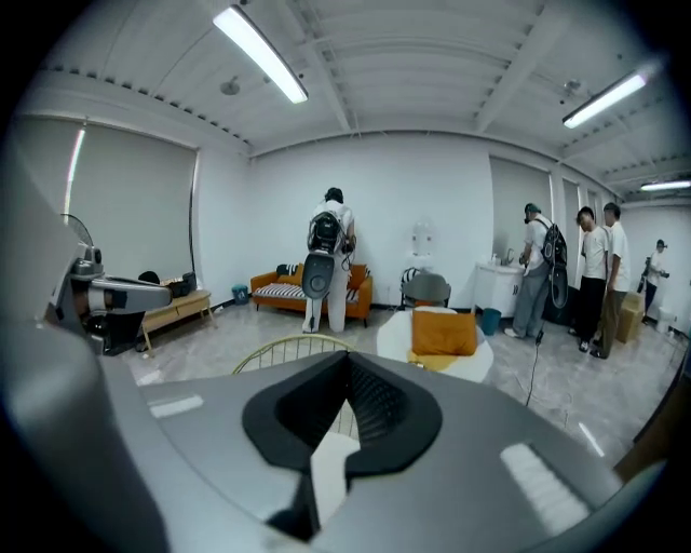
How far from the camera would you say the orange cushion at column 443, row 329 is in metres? 1.20 meters
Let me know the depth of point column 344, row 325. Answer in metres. 2.05 meters
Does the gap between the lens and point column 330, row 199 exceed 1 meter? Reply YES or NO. YES
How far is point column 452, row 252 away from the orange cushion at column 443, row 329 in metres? 1.45 meters
